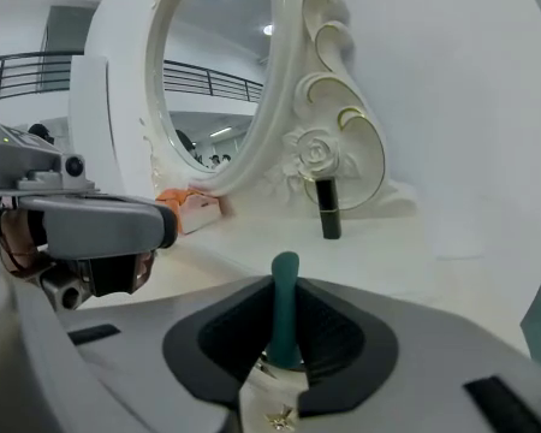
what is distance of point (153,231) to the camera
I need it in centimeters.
It's about 9 cm away.
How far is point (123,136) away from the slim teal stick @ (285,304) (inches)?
About 41 in.
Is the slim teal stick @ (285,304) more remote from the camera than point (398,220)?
No.
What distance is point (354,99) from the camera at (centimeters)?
17 cm or so.
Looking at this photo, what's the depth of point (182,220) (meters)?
0.32 m from the camera.
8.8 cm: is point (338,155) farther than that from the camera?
Yes.
